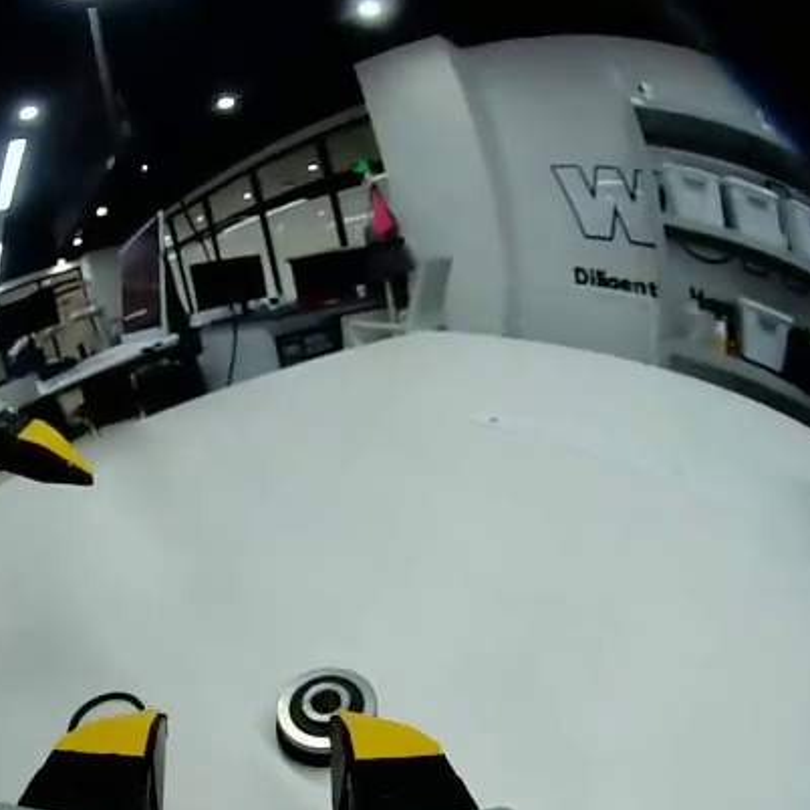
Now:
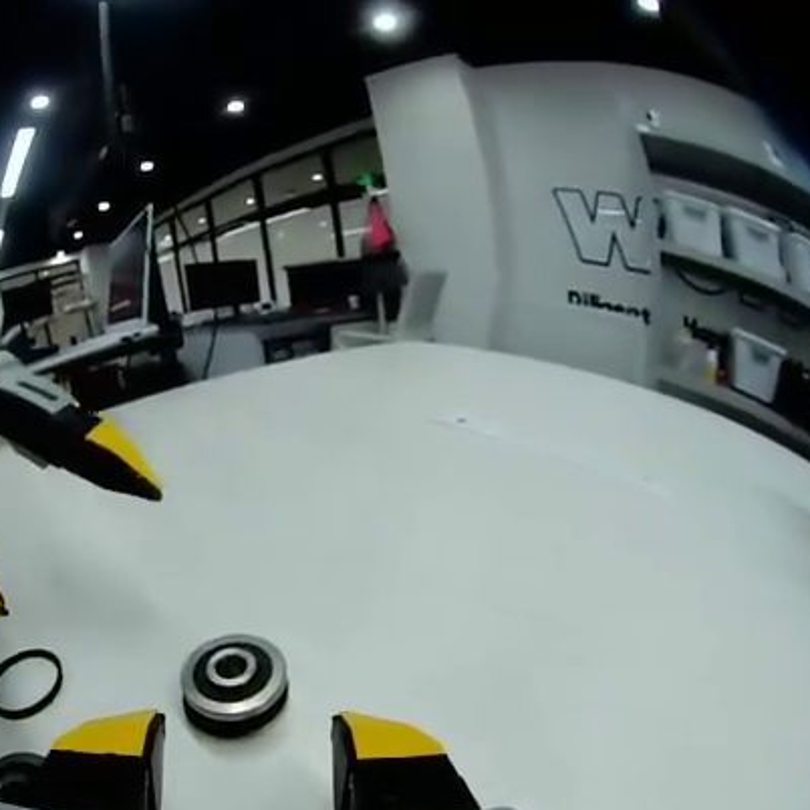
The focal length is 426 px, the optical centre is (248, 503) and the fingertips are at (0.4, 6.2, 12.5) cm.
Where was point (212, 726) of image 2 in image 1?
[306, 757]
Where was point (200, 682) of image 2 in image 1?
[291, 716]
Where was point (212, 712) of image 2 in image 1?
[304, 744]
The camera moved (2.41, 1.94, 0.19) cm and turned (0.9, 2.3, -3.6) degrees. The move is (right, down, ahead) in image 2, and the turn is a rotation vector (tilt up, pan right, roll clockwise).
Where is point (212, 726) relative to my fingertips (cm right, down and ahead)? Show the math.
Match in image 1: (306, 757)
Lens distortion: too large to triangulate
Depth by eye ~ 14.5 cm
Right of the camera ~ -1.4 cm
Down from the camera ~ 8.4 cm
From the fingertips = (right, down, depth) - fingertips = (-1.4, 8.4, 14.5) - (0.4, 6.2, 12.5) = (-1.8, 2.2, 2.0) cm
Between the fingers? no
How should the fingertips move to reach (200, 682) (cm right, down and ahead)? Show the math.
Match in image 1: (291, 716)
Lens distortion: too large to triangulate
Depth by eye ~ 15.2 cm
Right of the camera ~ -1.8 cm
Down from the camera ~ 6.8 cm
From the fingertips = (right, down, depth) - fingertips = (-1.8, 6.8, 15.2) - (0.4, 6.2, 12.5) = (-2.2, 0.6, 2.7) cm
Between the fingers? no
